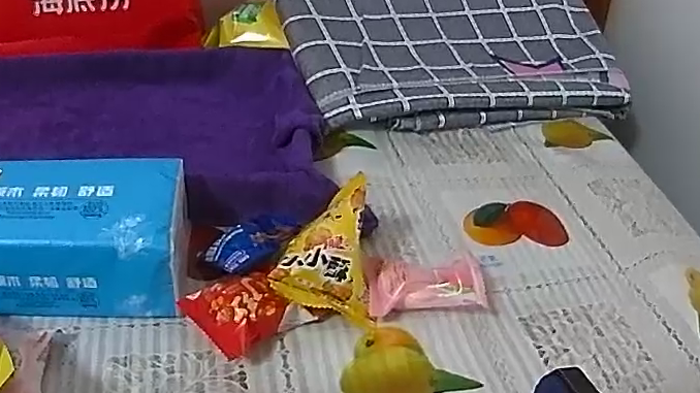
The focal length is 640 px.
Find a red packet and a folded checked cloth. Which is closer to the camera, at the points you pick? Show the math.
Red packet: pixel (239, 310), depth ~ 34.2 cm
Folded checked cloth: pixel (439, 32), depth ~ 60.1 cm
Depths: 34.2 < 60.1
Closer: red packet
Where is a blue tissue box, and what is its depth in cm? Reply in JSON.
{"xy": [58, 238], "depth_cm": 33.9}
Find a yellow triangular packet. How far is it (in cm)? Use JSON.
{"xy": [327, 260], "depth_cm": 35.4}
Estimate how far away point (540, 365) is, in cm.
33.1
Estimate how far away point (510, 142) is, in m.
0.530
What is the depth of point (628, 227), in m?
0.428
